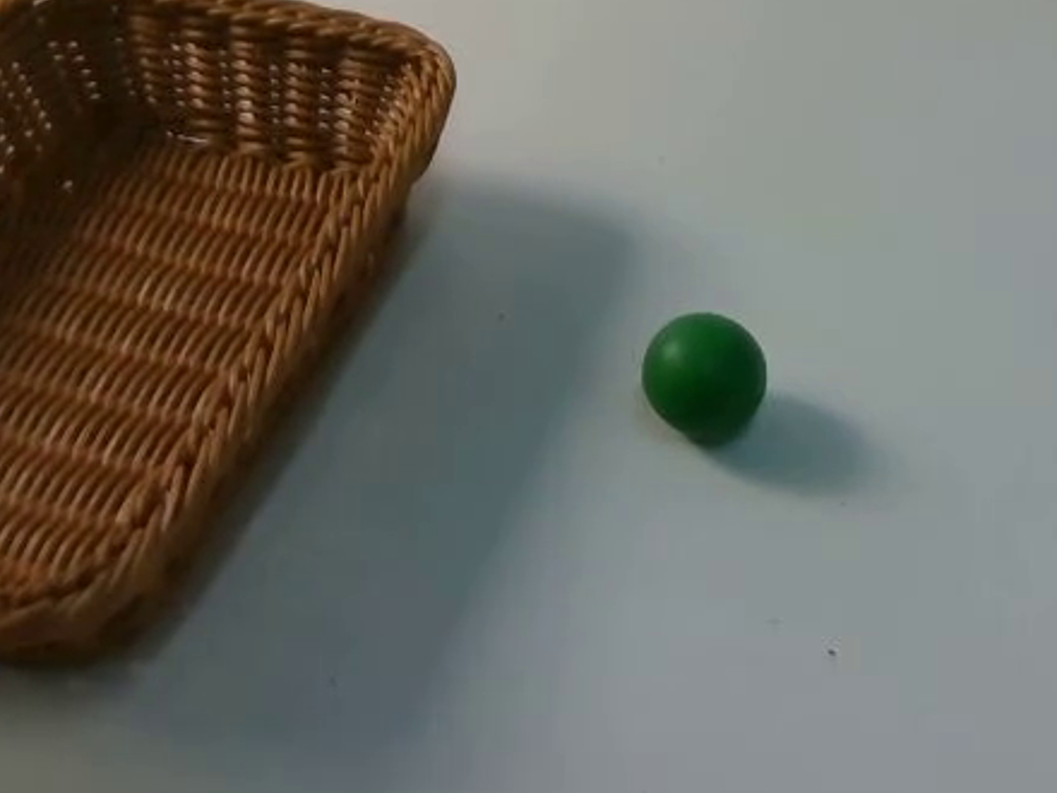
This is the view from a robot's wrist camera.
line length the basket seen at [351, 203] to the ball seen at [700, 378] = 140 millimetres
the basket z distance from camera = 515 millimetres
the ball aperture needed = 43 millimetres
